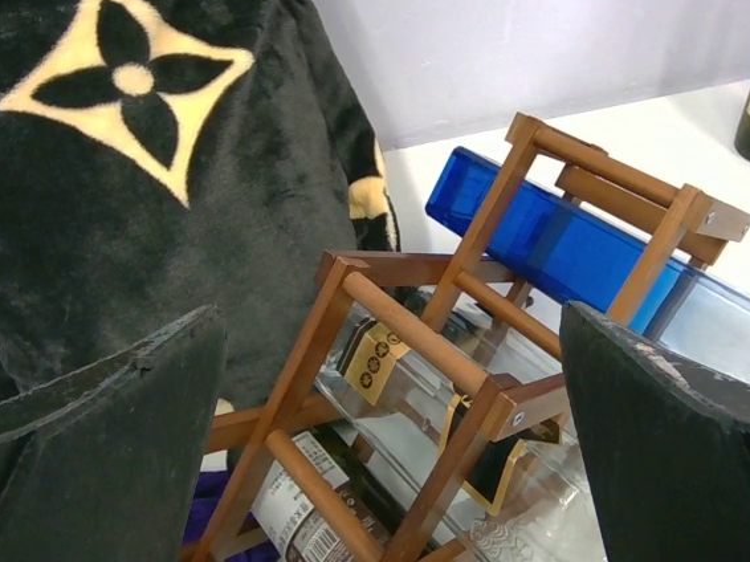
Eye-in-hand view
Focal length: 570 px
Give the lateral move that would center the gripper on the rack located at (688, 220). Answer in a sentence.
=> Relative to the jaws, the side-to-side position of the rack located at (688, 220) is 156 mm to the right.
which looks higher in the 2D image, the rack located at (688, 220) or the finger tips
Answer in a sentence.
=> The rack located at (688, 220) is higher in the 2D image.
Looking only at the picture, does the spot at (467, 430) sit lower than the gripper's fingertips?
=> Yep.
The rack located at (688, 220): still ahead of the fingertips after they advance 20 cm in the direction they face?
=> nope
